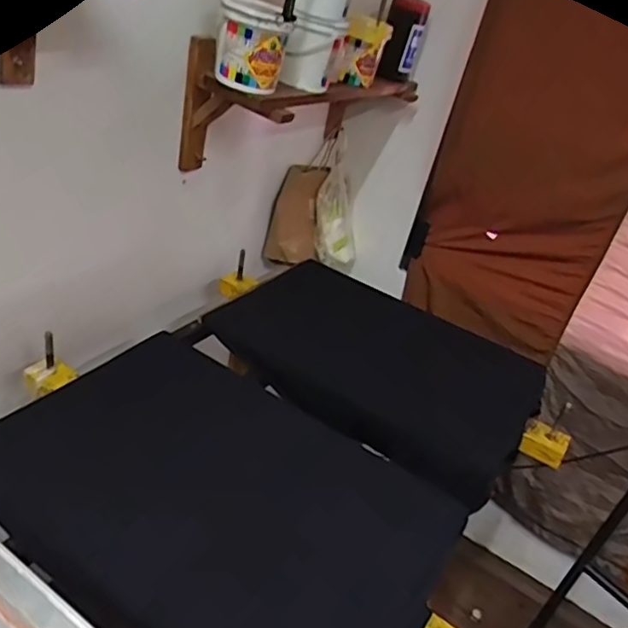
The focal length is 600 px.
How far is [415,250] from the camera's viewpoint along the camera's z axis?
1591 millimetres

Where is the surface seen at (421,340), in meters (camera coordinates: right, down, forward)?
(0.242, 0.059, 1.348)

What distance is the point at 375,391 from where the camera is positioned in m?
1.454

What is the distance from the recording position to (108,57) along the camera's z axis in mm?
1428

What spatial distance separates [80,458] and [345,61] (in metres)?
0.886

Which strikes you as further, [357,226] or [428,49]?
[357,226]

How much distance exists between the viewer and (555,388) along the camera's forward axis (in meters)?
1.556

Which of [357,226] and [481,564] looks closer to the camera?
[357,226]

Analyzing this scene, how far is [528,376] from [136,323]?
92.6 centimetres

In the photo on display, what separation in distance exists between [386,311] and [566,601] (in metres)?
1.076

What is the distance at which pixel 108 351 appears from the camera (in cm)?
145.8

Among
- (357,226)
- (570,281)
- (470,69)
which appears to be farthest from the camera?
(357,226)

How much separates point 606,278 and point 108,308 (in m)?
1.196

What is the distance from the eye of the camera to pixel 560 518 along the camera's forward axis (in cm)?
166.5

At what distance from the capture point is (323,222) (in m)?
1.604

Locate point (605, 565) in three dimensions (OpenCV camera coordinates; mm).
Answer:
(809, 697, 1656)

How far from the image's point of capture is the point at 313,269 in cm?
140.7

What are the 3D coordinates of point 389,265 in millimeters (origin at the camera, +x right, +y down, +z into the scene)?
(206, -132, 1630)

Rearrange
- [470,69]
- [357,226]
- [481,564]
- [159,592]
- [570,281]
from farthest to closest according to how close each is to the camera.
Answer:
1. [481,564]
2. [357,226]
3. [570,281]
4. [470,69]
5. [159,592]

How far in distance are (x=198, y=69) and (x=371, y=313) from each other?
0.641m

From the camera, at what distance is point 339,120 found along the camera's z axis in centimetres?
149.4

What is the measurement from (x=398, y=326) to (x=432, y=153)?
1.428ft

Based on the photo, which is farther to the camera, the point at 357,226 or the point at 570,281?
the point at 357,226
